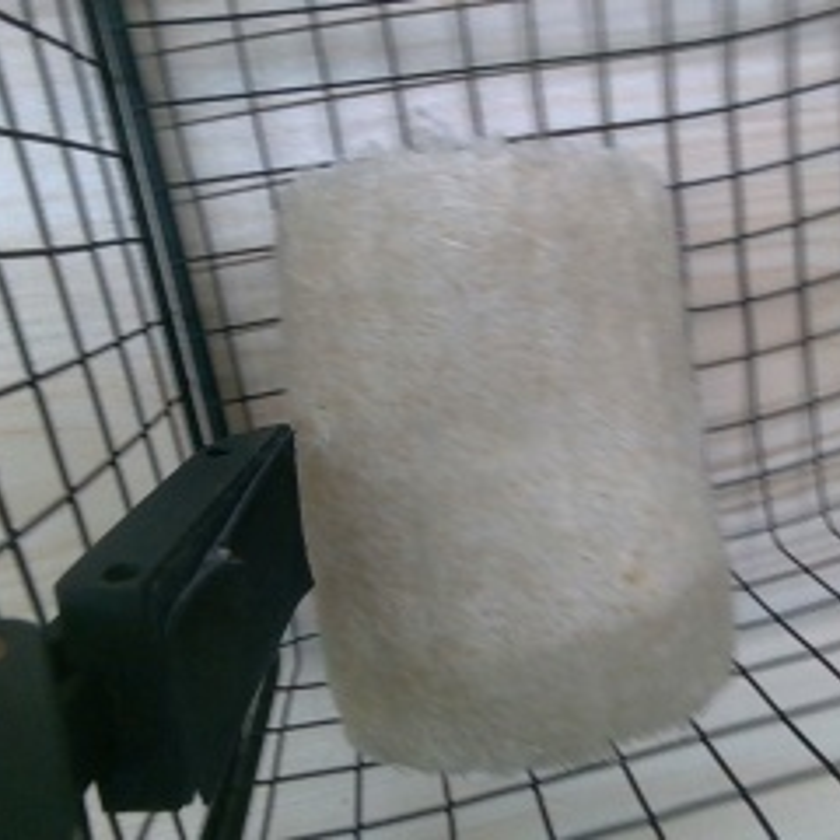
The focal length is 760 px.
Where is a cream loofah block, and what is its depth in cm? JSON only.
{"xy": [519, 568], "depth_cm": 9.2}
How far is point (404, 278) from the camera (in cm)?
8.9
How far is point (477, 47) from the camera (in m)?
0.139
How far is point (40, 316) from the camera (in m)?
0.136
